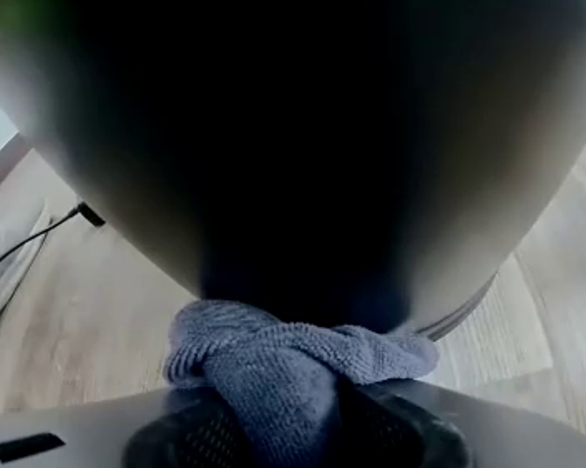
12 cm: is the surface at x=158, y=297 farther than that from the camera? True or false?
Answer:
true
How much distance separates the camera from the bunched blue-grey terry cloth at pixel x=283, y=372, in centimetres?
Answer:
about 6 cm
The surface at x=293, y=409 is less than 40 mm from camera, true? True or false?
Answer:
false
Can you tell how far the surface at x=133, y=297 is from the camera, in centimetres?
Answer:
about 16 cm
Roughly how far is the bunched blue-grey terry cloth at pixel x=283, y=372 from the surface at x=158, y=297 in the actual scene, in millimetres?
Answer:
about 131 mm
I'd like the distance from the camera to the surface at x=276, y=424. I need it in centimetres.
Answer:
about 6 cm
